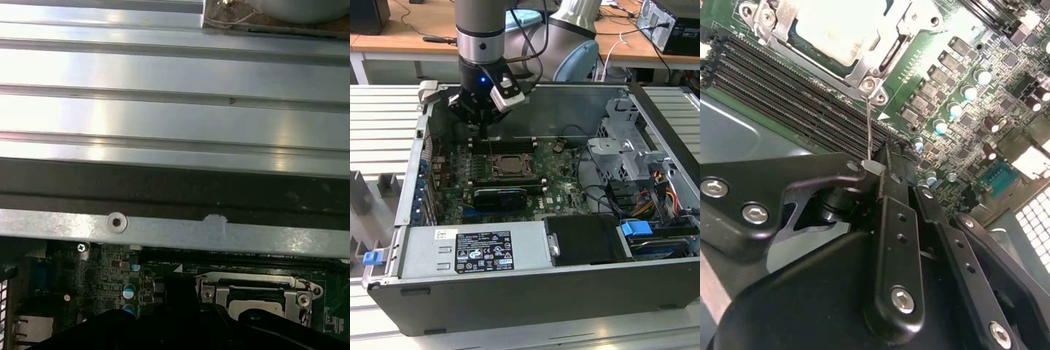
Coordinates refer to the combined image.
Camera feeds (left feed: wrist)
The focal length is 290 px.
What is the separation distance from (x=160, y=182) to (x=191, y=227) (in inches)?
0.49

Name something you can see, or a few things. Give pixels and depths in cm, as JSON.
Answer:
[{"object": "socket", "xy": [252, 295], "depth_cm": 20.9}]

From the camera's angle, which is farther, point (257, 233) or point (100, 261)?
point (100, 261)

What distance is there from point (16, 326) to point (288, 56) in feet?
0.948

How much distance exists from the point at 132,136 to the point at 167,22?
0.102 meters

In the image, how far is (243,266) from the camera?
0.214 metres

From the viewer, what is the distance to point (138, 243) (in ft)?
0.221

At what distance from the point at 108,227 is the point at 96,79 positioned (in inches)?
8.06

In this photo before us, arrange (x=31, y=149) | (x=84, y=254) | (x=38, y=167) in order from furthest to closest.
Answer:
(x=31, y=149) → (x=84, y=254) → (x=38, y=167)

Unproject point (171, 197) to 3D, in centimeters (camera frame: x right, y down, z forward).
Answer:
(-0.1, 0.5, 6.7)

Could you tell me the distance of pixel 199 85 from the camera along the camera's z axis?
24.6 cm

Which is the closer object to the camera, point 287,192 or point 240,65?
point 287,192

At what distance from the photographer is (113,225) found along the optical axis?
2.62 inches

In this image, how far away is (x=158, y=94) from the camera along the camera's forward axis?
9.65 inches

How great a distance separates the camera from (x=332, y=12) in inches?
9.23

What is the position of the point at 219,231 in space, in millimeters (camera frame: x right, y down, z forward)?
(10, 13, 68)

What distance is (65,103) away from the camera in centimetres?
24.0

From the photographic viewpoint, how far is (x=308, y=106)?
0.250m
